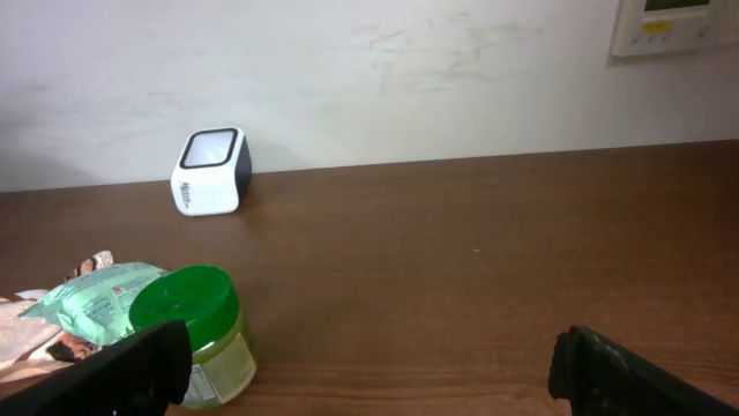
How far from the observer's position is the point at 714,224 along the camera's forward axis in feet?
1.335

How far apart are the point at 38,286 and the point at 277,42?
0.430m

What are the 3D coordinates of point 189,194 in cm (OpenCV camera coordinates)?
(-24.2, -1.6, 51.4)

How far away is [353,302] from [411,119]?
347mm

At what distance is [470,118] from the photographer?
597 millimetres

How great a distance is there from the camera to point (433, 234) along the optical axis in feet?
1.445

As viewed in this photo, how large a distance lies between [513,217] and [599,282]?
0.424 ft

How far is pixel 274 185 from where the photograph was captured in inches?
23.59

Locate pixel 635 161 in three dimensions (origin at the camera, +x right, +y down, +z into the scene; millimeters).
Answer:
(407, -69, 560)

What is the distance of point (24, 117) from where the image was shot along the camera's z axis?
24.18 inches

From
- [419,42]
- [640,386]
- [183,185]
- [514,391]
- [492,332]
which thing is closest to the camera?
[640,386]

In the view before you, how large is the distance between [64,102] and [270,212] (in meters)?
0.404

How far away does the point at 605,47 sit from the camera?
0.541 meters

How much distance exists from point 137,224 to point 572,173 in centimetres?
62.8

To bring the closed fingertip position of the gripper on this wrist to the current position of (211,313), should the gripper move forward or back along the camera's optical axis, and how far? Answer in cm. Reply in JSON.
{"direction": "forward", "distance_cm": 14.4}

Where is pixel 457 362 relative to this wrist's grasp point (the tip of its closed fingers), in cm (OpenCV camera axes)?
(7.0, 8.4, 19.1)

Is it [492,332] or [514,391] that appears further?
[492,332]

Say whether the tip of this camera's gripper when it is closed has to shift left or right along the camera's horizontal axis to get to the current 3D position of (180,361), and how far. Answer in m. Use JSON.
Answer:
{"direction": "left", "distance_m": 0.046}

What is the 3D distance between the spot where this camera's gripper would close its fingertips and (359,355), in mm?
221

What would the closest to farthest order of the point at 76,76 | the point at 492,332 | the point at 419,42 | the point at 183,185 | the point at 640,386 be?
the point at 640,386
the point at 492,332
the point at 183,185
the point at 419,42
the point at 76,76

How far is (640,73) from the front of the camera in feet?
1.828

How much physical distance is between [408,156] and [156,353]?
572mm

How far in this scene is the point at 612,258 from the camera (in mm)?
374

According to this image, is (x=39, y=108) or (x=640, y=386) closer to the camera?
(x=640, y=386)

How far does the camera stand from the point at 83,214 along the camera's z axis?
0.575 metres

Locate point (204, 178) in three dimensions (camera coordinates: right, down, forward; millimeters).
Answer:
(-218, -38, 506)
